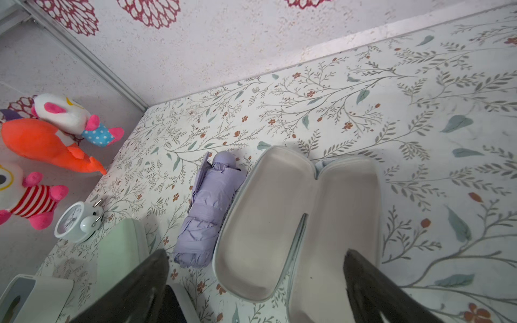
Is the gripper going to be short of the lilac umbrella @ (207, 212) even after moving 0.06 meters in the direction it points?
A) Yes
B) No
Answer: A
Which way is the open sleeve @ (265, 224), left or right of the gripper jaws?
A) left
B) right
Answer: B
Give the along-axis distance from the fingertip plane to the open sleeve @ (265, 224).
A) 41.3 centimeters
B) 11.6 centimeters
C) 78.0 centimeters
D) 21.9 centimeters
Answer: B
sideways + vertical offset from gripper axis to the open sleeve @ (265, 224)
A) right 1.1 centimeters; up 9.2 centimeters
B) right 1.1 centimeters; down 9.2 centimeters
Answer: B
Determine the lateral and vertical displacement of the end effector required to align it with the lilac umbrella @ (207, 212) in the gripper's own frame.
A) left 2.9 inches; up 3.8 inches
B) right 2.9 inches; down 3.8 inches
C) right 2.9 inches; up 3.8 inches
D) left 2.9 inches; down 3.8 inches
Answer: D
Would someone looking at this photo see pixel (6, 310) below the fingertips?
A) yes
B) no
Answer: A
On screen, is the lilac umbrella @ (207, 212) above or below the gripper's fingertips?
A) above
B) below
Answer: A
